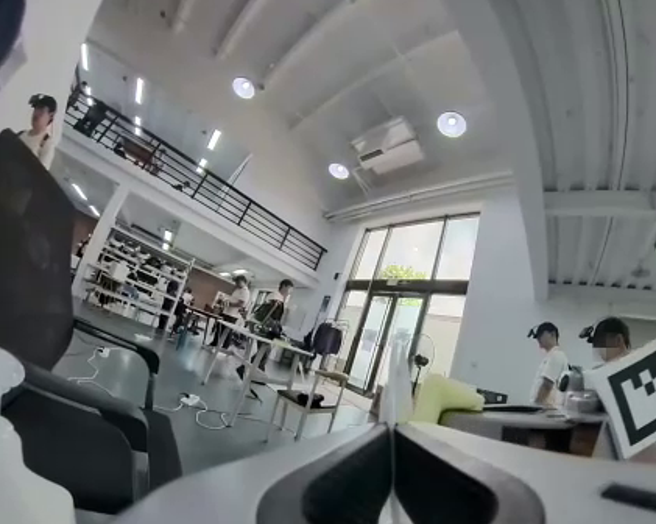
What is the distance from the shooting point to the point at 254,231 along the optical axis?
6.082m

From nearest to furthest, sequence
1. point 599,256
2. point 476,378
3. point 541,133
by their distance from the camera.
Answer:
point 541,133
point 599,256
point 476,378

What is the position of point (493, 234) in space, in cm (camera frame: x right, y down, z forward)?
(296.8, -62.8, 368.6)

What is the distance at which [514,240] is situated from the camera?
10.856ft

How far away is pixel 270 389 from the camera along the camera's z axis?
3.071 metres

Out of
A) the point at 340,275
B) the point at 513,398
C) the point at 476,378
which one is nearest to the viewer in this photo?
the point at 513,398

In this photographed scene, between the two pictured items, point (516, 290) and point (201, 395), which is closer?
point (201, 395)

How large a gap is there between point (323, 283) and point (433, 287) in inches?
123.76

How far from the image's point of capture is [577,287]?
2.232 meters

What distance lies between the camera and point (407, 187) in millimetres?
5507

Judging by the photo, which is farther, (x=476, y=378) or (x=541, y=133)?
(x=476, y=378)

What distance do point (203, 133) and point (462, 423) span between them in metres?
6.672

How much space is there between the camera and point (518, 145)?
116.3cm

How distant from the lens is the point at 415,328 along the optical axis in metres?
4.317

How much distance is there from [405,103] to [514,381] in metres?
5.310

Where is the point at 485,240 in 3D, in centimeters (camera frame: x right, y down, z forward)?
(283.4, -50.0, 374.2)

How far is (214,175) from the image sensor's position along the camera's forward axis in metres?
5.390

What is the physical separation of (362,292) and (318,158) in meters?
3.885

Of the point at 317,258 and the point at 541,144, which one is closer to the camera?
the point at 541,144

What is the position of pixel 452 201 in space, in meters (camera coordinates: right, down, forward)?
(2.649, -1.425, 4.729)

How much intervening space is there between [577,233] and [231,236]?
6.159 metres

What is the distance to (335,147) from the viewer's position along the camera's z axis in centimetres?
602.5

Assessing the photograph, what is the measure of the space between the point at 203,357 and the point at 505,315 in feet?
16.029
